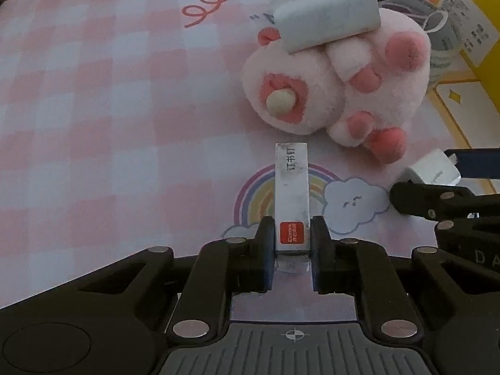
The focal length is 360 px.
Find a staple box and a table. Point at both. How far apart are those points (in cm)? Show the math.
Staple box: pixel (292, 192), depth ≈ 14.9 cm
Table: pixel (81, 97), depth ≈ 19.5 cm
Gap across the image ≈ 14.3 cm
Depth gap = 19.5 − 14.9 = 4.6 cm
Straight-line distance = √(gap across the image² + depth gap²) = √(14.3² + 4.6²) = 15.0 cm
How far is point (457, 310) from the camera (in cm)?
6.1
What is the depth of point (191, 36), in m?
0.248
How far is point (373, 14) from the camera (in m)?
0.161
